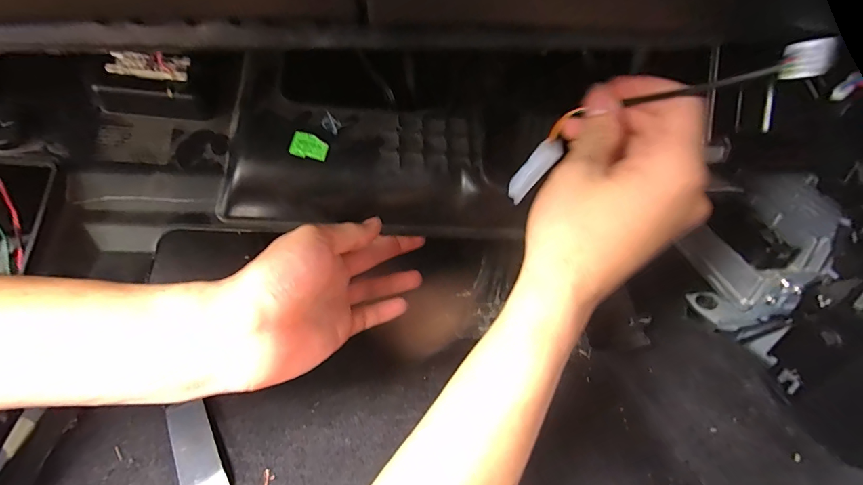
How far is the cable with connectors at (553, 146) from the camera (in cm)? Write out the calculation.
Opposite edges: (511, 179), (839, 39)
Physical size ≈ 19.5 cm
Apparent size = sqrt((839 - 511)^2 + (179 - 39)^2) = 357 px
Focal length ≈ 400 px
Distance from the camera = focal length * physical size / apparent size = 400 * 19.5 / 357 = 21.8 cm
